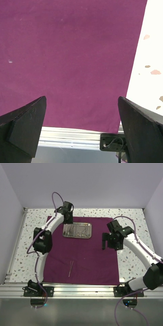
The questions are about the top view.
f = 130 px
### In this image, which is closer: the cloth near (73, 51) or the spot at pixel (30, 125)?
It looks like the spot at pixel (30, 125) is nearer.

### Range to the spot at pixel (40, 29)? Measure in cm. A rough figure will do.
Around 24 cm.

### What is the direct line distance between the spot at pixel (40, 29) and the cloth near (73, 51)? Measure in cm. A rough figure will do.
7 cm

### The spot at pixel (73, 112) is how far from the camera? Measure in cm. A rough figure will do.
Approximately 34 cm.

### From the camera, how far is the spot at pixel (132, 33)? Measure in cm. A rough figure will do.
Around 23 cm.

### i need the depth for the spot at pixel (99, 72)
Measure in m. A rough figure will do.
Somewhere near 0.28 m.

